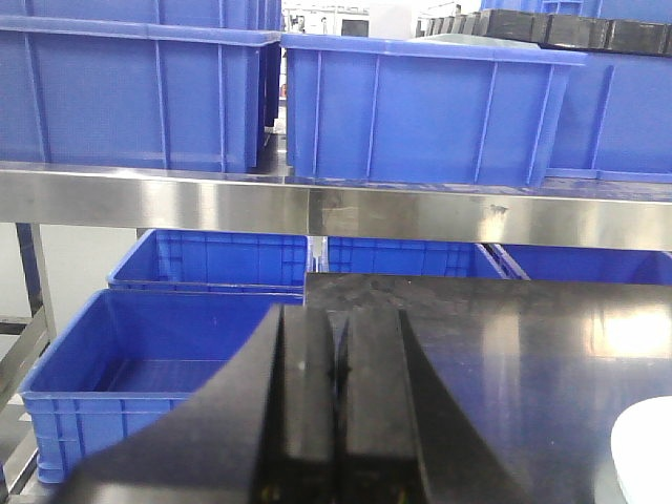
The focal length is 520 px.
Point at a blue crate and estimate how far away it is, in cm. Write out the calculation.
Pixel: (99, 91)
Edge pixels: (131, 165), (139, 24)
Apparent size = sqrt((139 - 131)^2 + (165 - 24)^2) = 141 px
Actual size ≈ 15.5 cm
Depth = focal length * actual size / apparent size = 520 * 15.5 / 141 = 57.2 cm
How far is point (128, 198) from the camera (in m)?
0.55
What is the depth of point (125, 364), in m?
1.29
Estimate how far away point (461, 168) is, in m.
0.64
